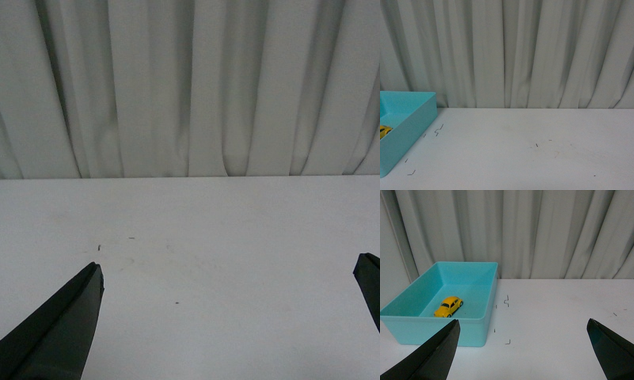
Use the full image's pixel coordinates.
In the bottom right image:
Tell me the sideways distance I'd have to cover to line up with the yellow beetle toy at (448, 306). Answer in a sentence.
The arm's lateral step to align the jaws with the yellow beetle toy at (448, 306) is 173 mm to the left.
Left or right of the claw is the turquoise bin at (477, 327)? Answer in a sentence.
In the photo, the turquoise bin at (477, 327) is found to the left of the gripper.
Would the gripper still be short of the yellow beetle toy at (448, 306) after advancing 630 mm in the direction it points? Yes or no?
no
